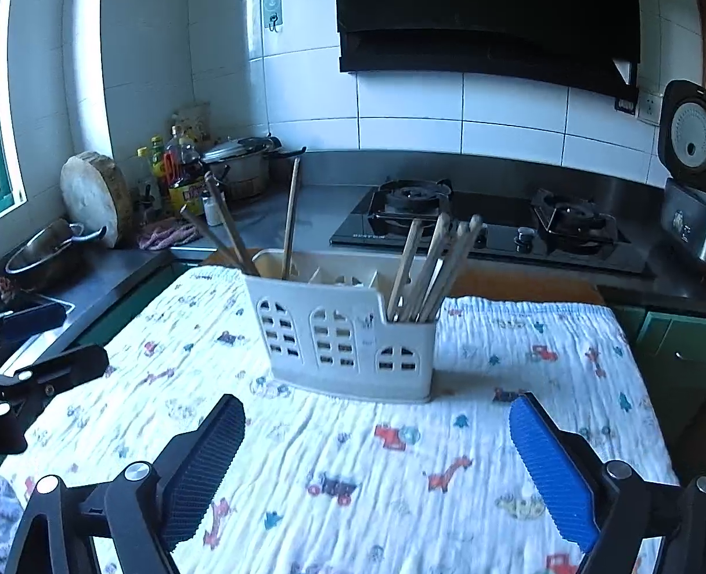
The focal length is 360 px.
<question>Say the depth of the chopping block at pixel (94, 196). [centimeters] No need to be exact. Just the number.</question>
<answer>77</answer>
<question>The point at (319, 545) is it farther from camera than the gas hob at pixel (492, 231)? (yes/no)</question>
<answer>no</answer>
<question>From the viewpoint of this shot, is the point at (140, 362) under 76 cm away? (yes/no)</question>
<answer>yes</answer>
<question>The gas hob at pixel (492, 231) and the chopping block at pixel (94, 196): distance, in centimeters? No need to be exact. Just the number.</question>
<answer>104</answer>
